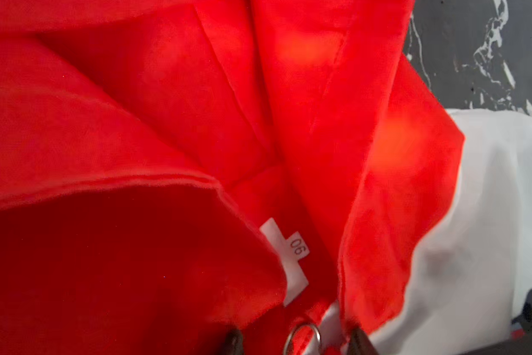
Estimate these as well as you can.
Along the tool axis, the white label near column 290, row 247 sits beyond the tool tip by 1.6 centimetres.
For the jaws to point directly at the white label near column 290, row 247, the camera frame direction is up.
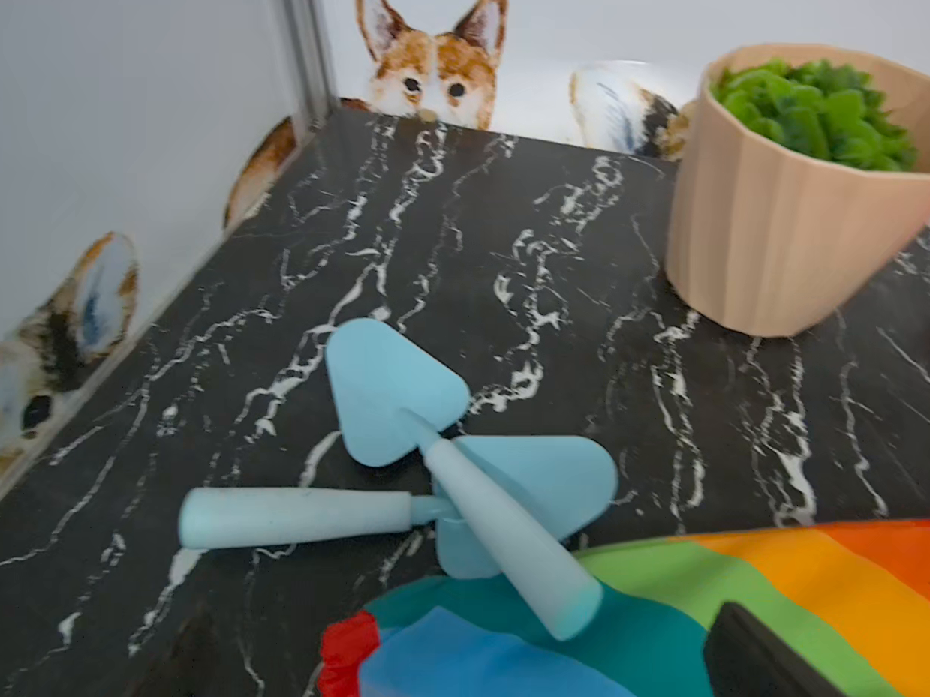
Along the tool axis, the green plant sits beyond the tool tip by 20.7 centimetres.
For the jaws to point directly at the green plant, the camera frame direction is up.
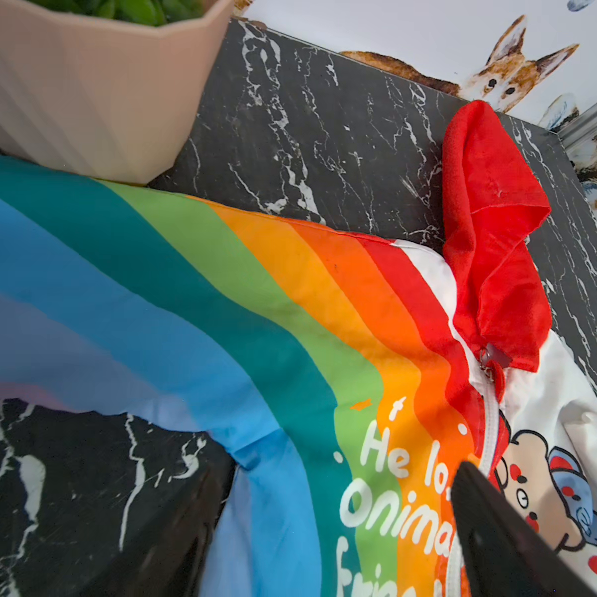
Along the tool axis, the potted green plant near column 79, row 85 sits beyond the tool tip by 8.6 centimetres.
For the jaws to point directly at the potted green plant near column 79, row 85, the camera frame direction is up.
